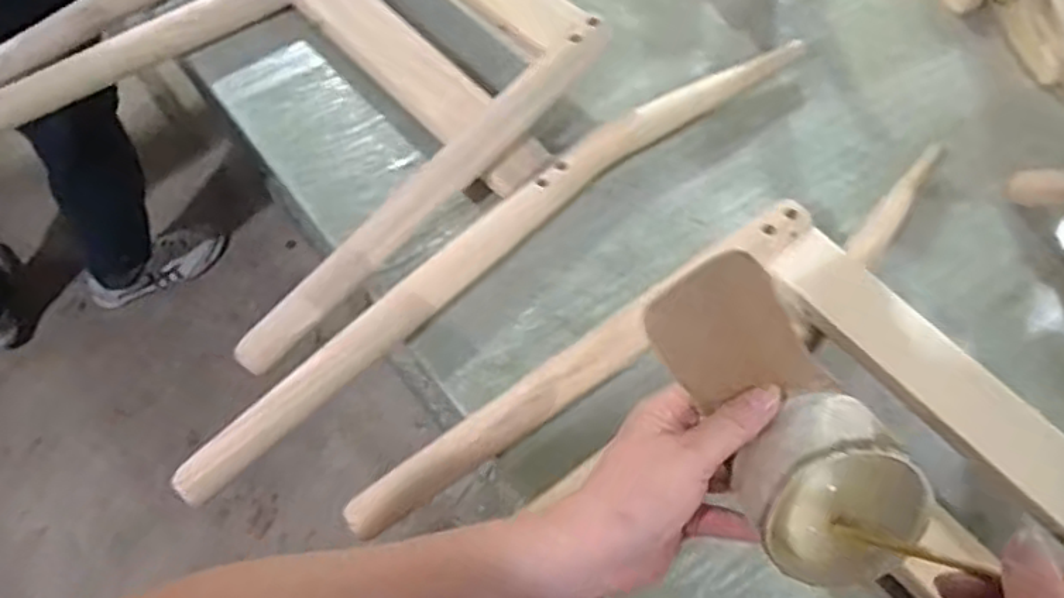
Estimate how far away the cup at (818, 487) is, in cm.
39.5
